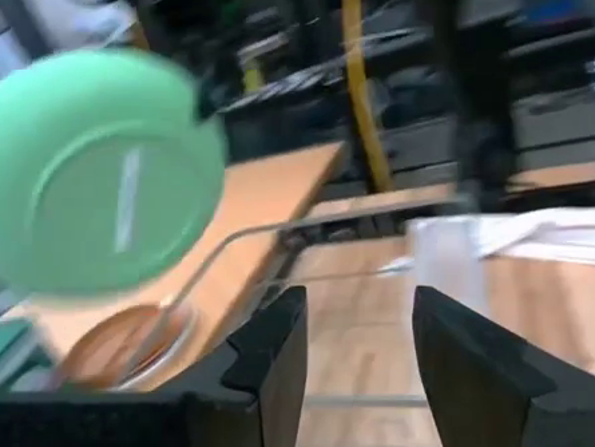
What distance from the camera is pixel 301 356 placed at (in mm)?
89

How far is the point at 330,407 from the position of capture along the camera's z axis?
518 mm

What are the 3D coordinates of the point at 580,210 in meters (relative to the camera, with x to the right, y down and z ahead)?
(0.422, -0.019, 0.624)

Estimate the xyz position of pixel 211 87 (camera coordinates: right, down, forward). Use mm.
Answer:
(-78, -123, 398)

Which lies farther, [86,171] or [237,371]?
[86,171]

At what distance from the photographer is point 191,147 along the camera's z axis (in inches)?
15.43

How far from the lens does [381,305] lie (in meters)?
0.651

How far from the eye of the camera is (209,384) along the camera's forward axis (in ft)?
0.197

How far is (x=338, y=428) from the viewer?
1.606 ft

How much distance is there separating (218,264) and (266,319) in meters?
0.859

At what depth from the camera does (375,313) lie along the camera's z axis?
641 mm

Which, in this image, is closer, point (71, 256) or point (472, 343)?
point (472, 343)

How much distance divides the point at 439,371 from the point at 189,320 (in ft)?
2.264

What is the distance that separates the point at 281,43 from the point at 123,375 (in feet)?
1.724

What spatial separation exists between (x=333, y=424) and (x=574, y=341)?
29.4cm

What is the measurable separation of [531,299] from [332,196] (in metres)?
0.659

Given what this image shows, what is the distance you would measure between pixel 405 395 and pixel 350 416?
0.069 metres

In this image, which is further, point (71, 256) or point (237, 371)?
point (71, 256)

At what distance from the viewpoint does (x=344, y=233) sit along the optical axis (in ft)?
2.899

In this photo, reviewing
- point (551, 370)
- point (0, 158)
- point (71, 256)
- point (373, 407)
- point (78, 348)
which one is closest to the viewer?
point (551, 370)

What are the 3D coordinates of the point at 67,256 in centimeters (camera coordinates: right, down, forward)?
(-19.6, 2.8, 37.5)

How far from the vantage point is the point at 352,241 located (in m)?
0.850

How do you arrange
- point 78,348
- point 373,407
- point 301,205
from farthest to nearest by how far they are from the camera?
point 301,205
point 78,348
point 373,407
